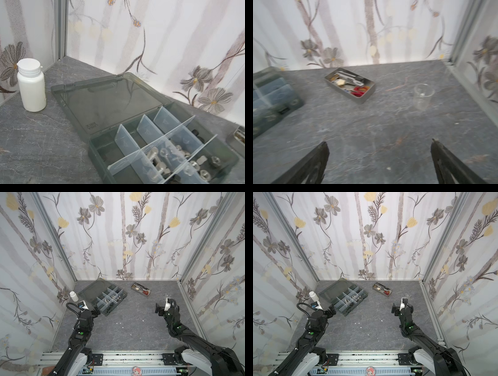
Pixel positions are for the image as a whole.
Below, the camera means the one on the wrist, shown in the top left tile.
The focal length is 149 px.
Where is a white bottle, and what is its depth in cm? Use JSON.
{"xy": [31, 87], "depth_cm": 30.3}
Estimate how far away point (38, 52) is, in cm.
47.0
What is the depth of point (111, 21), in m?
0.49
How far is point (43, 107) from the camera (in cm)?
35.9
